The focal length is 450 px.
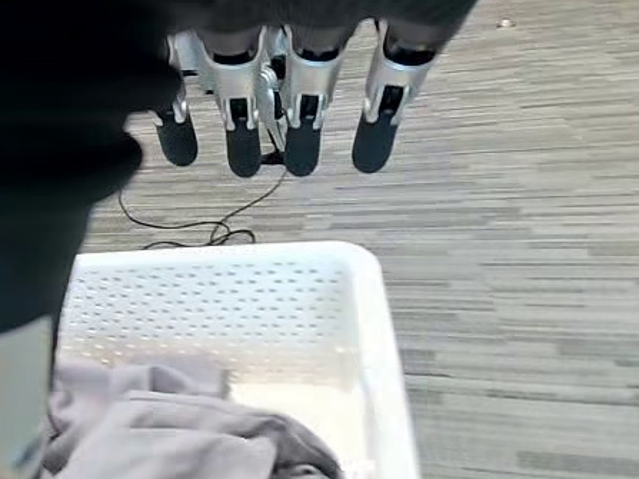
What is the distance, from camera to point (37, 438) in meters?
0.090

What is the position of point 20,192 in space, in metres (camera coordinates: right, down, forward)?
(-0.039, -0.006, 0.054)

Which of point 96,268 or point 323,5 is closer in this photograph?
point 323,5

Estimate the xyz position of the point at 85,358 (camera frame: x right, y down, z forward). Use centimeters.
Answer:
(-21.3, 10.9, 38.6)

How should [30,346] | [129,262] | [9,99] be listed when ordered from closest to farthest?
[9,99] < [30,346] < [129,262]

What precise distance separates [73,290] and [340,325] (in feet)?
0.766

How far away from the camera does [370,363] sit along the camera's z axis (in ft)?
0.885

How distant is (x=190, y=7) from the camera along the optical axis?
0.194 ft

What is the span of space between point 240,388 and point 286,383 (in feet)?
0.135

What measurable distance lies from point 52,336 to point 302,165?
0.128m

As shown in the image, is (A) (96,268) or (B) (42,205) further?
(A) (96,268)

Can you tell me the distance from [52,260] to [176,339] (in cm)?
34.9

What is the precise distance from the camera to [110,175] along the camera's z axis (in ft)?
0.203

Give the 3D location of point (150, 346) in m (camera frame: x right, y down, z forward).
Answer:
(-0.153, 0.098, 0.395)

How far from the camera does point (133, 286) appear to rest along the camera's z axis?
371 mm

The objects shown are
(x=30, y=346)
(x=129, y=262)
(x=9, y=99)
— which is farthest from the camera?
(x=129, y=262)

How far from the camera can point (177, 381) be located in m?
0.371

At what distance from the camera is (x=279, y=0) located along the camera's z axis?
8.2cm

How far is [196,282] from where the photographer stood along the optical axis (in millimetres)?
369

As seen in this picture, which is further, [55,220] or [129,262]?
[129,262]

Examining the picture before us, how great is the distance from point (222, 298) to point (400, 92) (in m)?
0.264

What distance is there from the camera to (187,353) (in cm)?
39.4

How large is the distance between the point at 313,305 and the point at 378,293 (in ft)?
0.218
